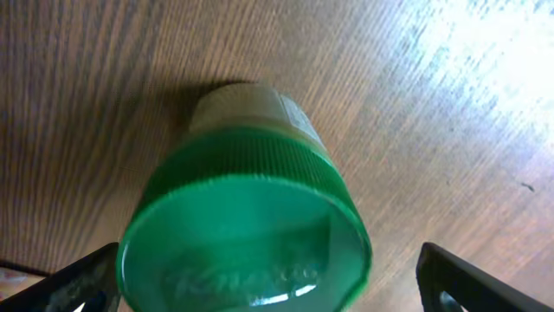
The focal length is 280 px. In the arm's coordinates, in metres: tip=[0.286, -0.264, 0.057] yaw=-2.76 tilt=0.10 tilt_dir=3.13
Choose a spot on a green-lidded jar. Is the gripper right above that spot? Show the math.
Green-lidded jar: at (245, 241)
Spot straight below the gripper: (273, 258)
Offset right in the picture: about -0.008 m
Offset up in the picture: about 0.027 m
Picture right, in the arm's axes = (cos(yaw), sin(yaw)) = (cos(-2.76), sin(-2.76)) = (-0.928, -0.372)
Picture up, in the arm's axes = (-sin(yaw), cos(yaw)) = (0.372, -0.928)
Move = offset right * picture right + offset up * picture up = -0.008 * (-0.928, -0.372) + 0.027 * (0.372, -0.928) = (0.017, -0.022) m
Target = tip + move = (0.286, -0.264) + (0.017, -0.022) = (0.303, -0.286) m
Distance to move = sqrt(0.017^2 + (-0.022)^2) = 0.028 m
Lined up (within 0.02 m)? 0.028 >= 0.02, so no
